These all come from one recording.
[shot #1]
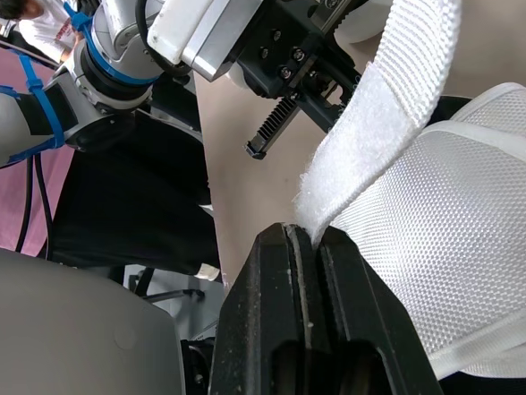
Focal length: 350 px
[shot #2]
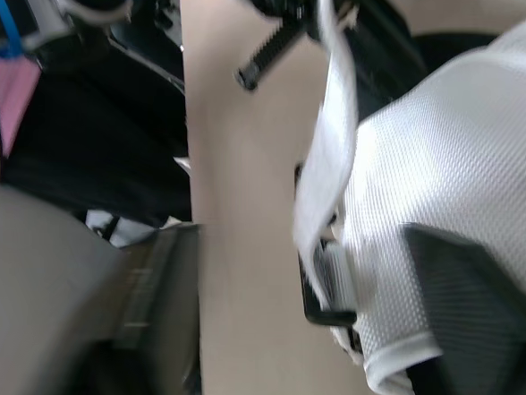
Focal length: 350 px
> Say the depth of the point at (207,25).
31.7 cm.
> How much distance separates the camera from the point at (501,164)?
8.8 cm.
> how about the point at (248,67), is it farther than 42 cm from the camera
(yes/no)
No.
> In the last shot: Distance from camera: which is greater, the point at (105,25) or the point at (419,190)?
The point at (105,25).
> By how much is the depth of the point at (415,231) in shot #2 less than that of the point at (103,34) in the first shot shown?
15.6 cm.
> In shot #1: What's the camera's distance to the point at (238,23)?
13.0 cm.
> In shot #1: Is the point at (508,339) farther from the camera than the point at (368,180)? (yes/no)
Yes.
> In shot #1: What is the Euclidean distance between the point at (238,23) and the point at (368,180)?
9.4 cm.
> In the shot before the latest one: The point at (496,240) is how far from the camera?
12.7 cm.
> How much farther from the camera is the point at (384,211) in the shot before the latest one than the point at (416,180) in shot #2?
5.7 cm.
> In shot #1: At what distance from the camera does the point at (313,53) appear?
15.5 cm.
